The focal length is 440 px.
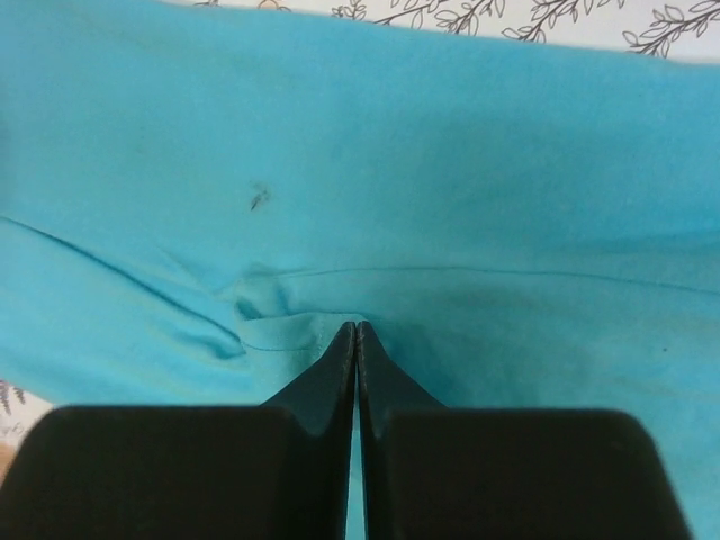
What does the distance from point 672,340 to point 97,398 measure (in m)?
0.267

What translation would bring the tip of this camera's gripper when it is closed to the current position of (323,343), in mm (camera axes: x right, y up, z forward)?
(-13, -7, 22)

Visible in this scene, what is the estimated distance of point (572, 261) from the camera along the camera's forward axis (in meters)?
0.138

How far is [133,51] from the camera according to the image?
187 millimetres

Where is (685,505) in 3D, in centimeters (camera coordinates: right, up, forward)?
(10.9, -7.7, 14.6)

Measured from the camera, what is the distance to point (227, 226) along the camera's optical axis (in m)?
0.183

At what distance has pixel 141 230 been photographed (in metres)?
0.204

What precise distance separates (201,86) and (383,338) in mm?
125

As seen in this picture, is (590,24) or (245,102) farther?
(245,102)

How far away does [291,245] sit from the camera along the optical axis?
17.2 cm

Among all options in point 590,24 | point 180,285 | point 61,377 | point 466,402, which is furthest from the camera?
point 61,377

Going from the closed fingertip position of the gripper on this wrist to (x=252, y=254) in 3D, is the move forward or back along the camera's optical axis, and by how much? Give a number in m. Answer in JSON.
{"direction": "forward", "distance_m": 0.031}

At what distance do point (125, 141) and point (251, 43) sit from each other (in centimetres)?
7.7

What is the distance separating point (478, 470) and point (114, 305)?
0.761 feet

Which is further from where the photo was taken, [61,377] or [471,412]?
[61,377]

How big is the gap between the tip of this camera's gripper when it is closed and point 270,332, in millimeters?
47

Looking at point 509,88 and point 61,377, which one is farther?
point 61,377

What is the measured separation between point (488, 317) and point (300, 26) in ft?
0.405

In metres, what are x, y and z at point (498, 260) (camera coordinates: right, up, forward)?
(0.045, 0.005, 0.144)

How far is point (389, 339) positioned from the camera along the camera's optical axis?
160 mm

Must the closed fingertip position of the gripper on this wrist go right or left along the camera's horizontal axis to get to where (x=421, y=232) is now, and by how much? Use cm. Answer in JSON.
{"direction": "right", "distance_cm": 2.2}

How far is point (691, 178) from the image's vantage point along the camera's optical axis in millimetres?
128

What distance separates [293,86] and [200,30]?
47mm

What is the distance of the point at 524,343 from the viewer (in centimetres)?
14.6

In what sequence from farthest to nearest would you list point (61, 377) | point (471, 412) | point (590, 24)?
point (61, 377), point (590, 24), point (471, 412)

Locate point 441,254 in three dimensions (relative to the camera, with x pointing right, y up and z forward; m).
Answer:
(0.027, 0.007, 0.150)

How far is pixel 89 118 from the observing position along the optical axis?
20.3cm
